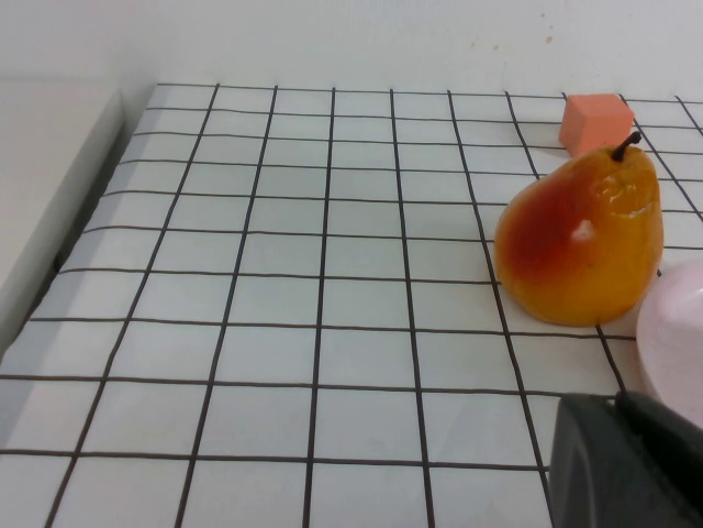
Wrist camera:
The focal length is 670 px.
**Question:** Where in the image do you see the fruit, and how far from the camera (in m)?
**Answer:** x=579, y=248, 0.36 meters

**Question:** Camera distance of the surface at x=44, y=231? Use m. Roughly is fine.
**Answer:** approx. 0.46 meters

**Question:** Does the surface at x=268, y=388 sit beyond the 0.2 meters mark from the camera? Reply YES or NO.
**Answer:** YES

